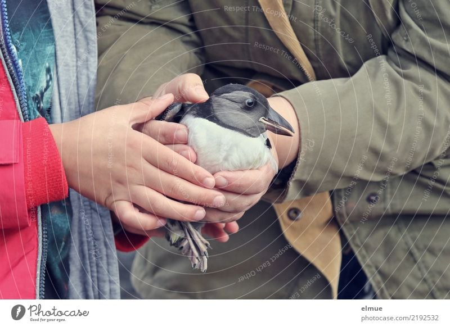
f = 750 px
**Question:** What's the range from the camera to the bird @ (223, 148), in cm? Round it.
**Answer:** 65

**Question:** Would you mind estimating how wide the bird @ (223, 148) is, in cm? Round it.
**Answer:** 11

